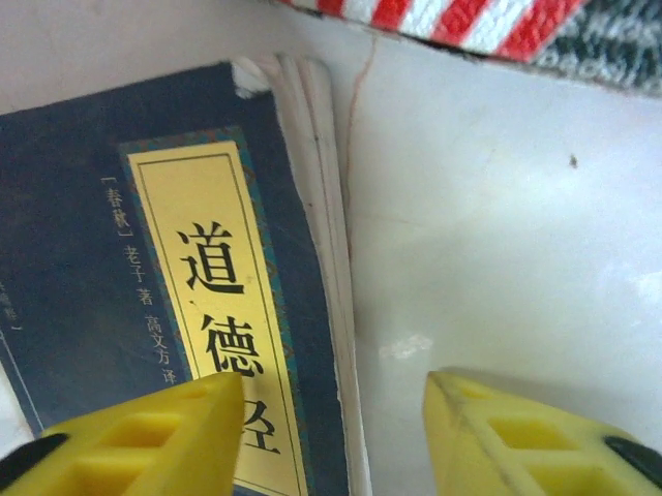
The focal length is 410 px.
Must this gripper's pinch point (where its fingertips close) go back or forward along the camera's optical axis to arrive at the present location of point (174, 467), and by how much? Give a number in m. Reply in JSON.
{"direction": "back", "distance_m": 0.037}

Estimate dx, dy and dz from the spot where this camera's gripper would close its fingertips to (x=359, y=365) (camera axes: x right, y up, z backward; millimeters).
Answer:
(6, 5, -6)

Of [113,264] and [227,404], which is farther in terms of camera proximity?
[113,264]

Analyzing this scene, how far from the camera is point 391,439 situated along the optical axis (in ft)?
0.341

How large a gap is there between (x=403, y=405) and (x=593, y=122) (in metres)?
0.073

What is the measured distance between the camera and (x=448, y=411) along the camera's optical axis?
7.7 centimetres

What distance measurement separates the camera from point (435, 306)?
0.088 m

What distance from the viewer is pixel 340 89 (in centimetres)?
8.0

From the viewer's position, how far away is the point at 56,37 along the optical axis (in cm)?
9.9

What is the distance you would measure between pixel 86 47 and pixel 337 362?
3.76 inches

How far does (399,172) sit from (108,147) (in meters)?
0.065

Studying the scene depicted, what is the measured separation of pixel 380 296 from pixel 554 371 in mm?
40

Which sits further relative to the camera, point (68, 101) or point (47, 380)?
point (47, 380)

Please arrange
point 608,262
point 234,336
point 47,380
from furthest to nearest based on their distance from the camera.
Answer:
1. point 47,380
2. point 234,336
3. point 608,262

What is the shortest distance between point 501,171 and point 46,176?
0.351ft

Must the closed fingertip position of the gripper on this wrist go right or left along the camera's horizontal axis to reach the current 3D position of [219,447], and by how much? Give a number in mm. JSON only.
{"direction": "left", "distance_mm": 22}

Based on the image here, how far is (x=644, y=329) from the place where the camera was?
0.076 meters

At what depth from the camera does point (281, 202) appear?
81 millimetres

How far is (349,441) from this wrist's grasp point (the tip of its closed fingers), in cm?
1.5

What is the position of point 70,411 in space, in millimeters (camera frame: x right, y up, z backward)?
(-88, -56, -137)

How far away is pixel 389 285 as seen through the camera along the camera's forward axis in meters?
0.090

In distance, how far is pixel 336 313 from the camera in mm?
88

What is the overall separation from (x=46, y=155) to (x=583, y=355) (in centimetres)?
13.1

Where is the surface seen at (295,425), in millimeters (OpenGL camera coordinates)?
(-8, -44, -101)

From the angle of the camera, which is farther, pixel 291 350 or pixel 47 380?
pixel 47 380

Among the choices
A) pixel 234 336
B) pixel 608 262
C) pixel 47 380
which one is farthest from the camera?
pixel 47 380

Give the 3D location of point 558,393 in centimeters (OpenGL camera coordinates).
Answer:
(4.9, -3.1, -8.6)
